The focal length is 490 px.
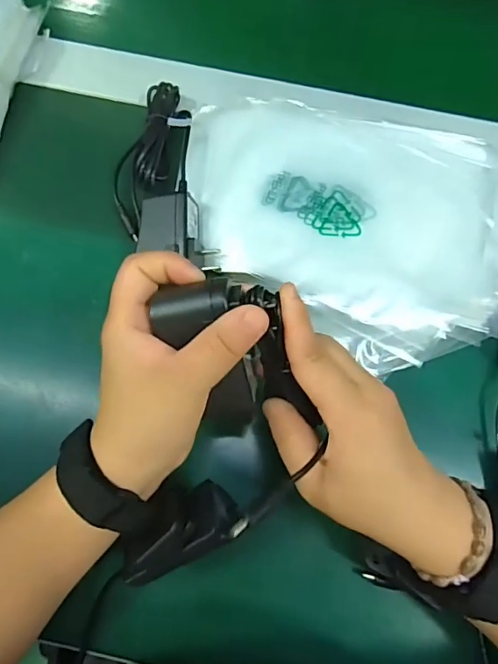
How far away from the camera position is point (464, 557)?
0.242 meters

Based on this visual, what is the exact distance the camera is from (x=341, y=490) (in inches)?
9.40

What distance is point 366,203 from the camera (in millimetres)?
364

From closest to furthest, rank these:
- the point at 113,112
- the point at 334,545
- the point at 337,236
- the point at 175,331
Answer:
the point at 175,331 < the point at 334,545 < the point at 337,236 < the point at 113,112

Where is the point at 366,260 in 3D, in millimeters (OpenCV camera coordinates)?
(83, -51, 350)

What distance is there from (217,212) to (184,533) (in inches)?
8.93

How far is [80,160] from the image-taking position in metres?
0.514

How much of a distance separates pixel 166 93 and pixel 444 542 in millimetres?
377

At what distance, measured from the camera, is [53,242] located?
20.10 inches

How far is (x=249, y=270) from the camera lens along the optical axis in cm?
35.3

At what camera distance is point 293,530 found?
32.1 cm

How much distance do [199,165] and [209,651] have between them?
340 millimetres

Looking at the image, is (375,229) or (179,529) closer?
(179,529)

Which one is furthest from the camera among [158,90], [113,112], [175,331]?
[113,112]

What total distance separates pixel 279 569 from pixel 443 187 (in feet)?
0.967

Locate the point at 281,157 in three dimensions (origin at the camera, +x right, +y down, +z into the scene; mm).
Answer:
(24, -133, 372)

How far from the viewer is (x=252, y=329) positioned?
0.228 metres

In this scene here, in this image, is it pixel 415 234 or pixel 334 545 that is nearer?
pixel 334 545

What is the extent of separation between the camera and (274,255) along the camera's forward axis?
0.354 m

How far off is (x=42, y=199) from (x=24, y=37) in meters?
0.145

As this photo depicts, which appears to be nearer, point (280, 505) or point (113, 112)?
point (280, 505)

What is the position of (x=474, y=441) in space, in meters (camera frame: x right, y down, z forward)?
(0.163, 0.079, 0.359)

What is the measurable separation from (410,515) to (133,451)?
0.140m
